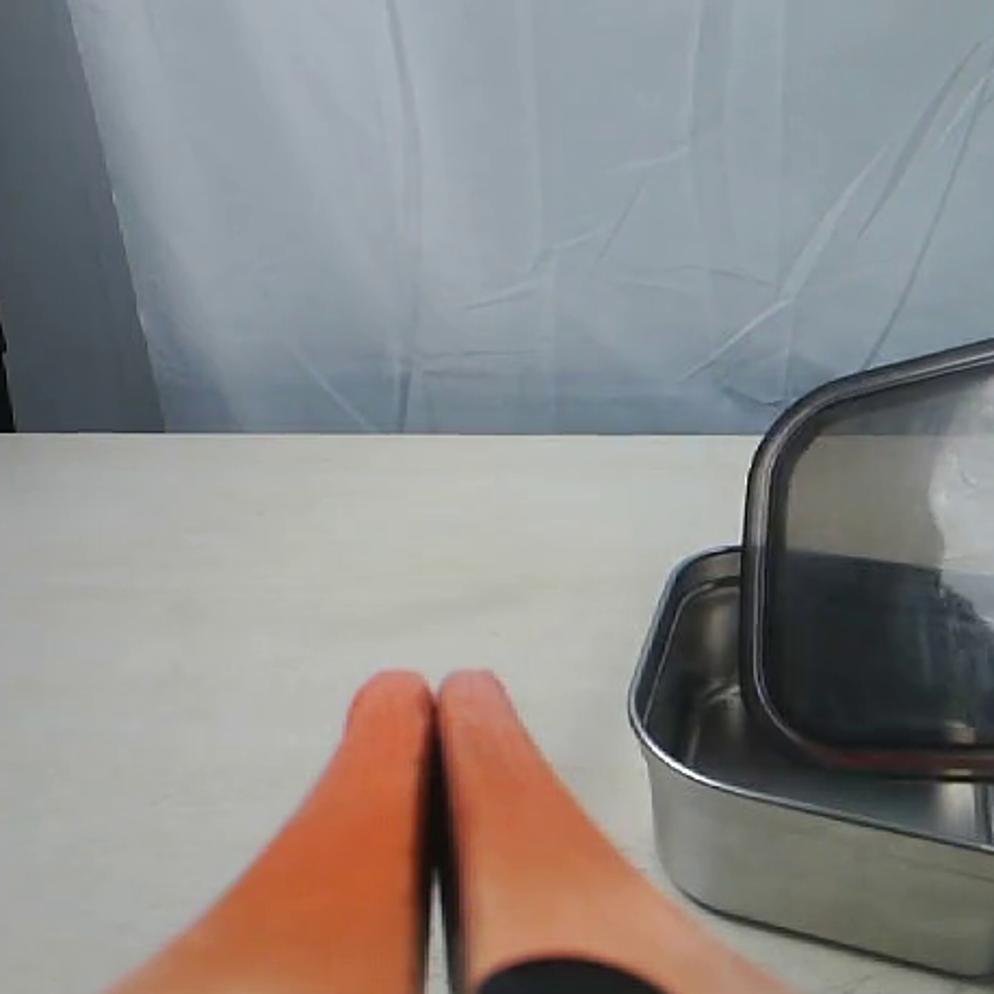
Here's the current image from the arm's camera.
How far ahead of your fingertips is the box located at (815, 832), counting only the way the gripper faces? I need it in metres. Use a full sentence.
The axial distance from the jaws to the box located at (815, 832) is 0.163 m.
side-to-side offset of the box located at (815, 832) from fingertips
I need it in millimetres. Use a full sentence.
The lateral move that lines the hand up with the box located at (815, 832) is 117 mm to the right.
